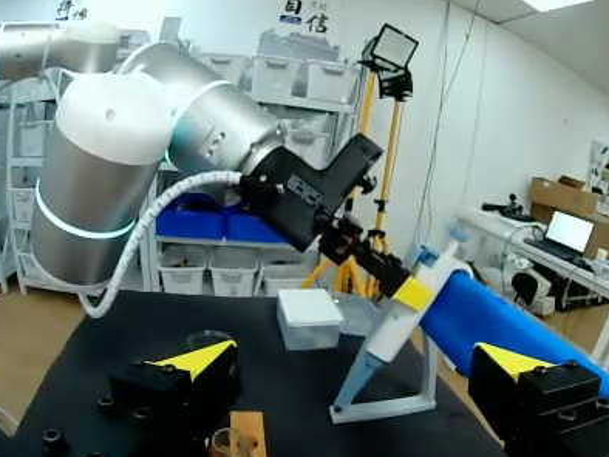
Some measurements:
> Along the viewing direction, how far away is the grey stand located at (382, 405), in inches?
16.6in.
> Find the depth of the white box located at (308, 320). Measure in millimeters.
566mm.
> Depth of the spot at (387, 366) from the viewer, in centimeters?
53.6cm.
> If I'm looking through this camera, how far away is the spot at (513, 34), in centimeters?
230.1cm.
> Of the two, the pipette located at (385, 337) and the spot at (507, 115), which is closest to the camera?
The pipette located at (385, 337).
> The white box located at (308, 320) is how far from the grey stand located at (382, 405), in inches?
8.0in.
